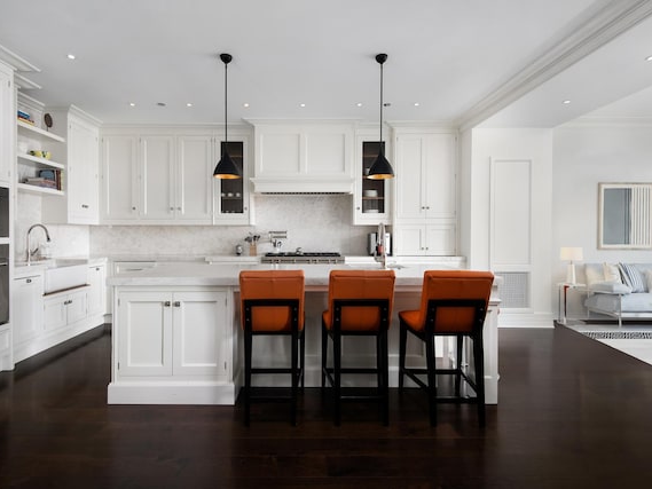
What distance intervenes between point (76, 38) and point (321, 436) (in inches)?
137

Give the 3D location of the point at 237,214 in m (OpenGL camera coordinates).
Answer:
(-1.25, 0.42, -4.88)

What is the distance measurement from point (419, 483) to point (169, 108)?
450 cm

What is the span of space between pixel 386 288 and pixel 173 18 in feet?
7.97

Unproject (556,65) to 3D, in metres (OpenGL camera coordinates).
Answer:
(2.01, 1.56, -3.05)

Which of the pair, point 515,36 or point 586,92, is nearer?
point 515,36

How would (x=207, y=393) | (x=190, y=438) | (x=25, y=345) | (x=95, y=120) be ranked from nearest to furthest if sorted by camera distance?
(x=190, y=438) < (x=207, y=393) < (x=25, y=345) < (x=95, y=120)

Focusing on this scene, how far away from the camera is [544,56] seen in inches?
119

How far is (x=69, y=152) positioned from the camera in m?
4.24

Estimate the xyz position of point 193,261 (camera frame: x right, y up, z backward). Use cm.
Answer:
(-195, -25, -507)

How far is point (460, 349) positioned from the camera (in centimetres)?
258

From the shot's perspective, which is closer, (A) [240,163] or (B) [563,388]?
(B) [563,388]

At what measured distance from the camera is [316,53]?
297 centimetres

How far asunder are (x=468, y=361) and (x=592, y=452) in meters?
0.90

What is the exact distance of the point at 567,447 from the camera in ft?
6.69

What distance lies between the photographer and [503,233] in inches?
183

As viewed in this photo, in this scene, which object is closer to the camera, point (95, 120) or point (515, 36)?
point (515, 36)

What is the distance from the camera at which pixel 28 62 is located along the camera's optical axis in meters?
3.08

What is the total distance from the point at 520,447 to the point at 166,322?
7.88ft

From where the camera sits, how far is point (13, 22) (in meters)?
2.52

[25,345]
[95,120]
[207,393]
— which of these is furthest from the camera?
[95,120]

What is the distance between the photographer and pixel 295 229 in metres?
5.27

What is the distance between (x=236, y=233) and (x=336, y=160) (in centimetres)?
185
